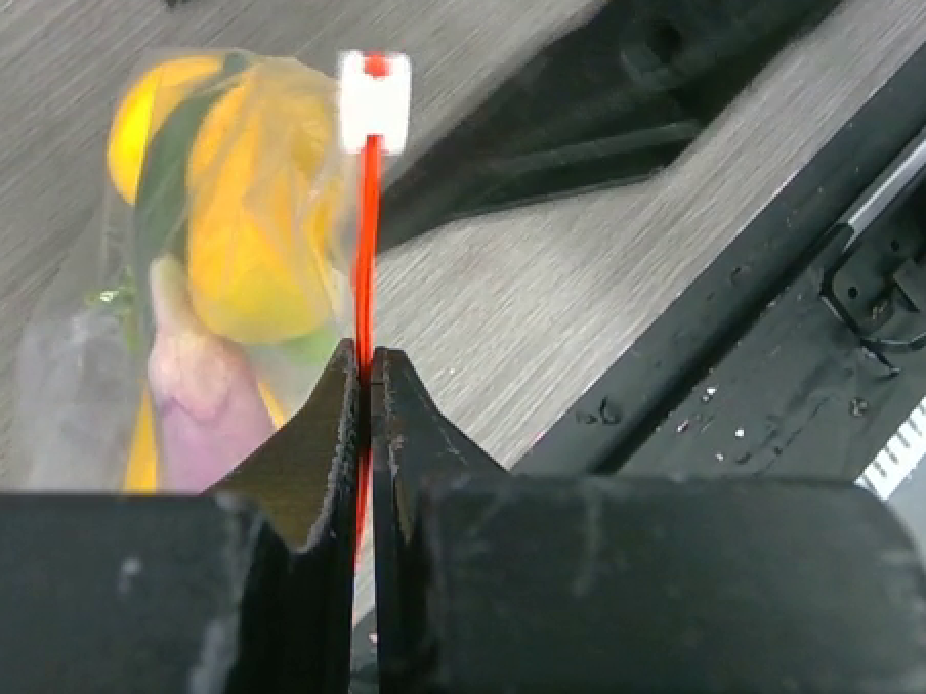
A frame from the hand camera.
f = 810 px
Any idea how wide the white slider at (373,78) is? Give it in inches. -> approx. 0.4 inches
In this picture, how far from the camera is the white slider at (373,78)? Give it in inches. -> approx. 4.9 inches
